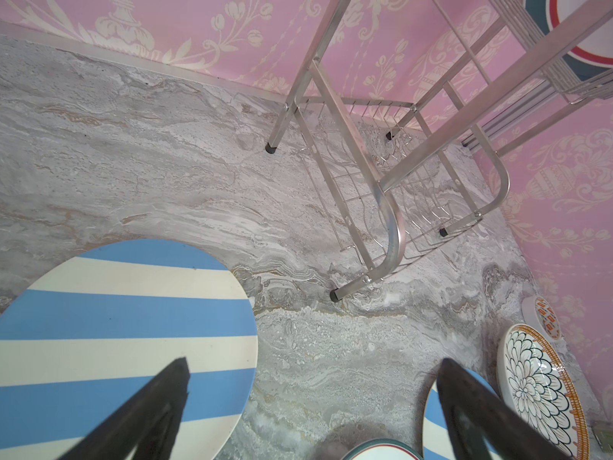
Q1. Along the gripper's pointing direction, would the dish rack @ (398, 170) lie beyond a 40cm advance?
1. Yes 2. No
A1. 2.

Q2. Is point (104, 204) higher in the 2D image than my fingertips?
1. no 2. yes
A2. 2.

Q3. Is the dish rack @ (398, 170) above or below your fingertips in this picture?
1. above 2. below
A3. 1.

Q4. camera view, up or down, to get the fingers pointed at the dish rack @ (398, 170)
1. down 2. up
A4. 2.

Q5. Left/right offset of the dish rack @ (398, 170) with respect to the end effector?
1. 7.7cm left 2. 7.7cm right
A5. 2.

